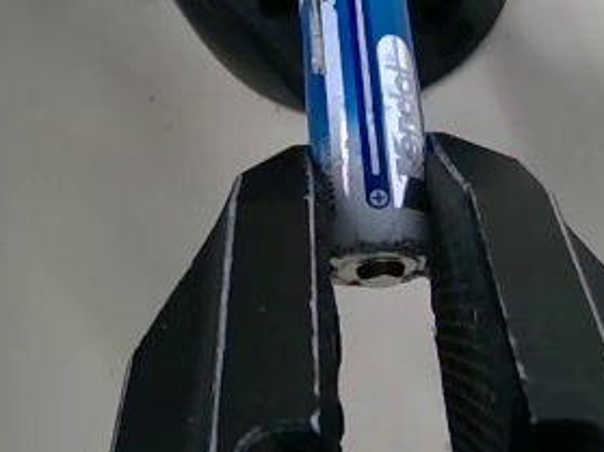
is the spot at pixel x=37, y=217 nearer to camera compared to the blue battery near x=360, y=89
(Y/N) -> N
